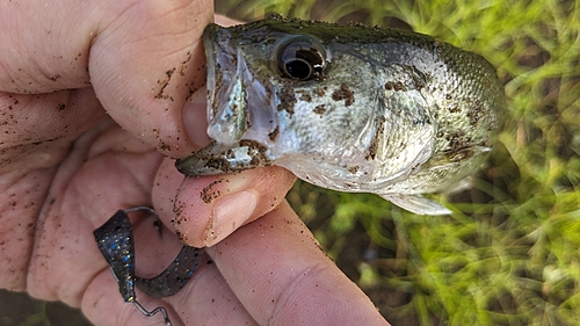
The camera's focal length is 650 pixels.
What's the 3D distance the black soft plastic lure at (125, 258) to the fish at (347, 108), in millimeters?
87
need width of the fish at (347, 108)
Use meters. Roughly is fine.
0.04
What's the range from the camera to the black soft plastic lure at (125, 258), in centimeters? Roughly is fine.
19
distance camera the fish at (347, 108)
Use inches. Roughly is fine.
6
